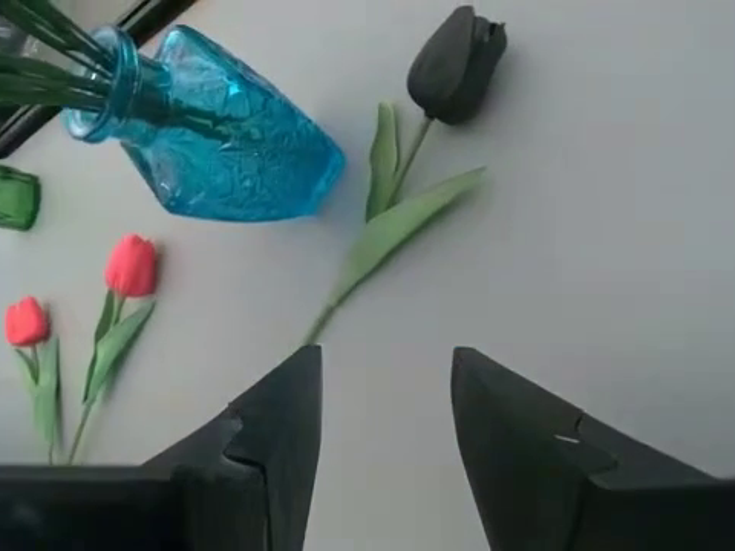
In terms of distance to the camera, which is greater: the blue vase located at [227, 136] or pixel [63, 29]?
The blue vase located at [227, 136]

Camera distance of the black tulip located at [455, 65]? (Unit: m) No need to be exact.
0.21 m

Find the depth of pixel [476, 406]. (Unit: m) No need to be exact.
0.09 m

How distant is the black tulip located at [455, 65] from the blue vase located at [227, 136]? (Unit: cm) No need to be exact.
10 cm

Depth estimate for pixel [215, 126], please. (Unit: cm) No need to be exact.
20 cm

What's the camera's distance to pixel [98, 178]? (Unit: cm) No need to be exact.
44 cm

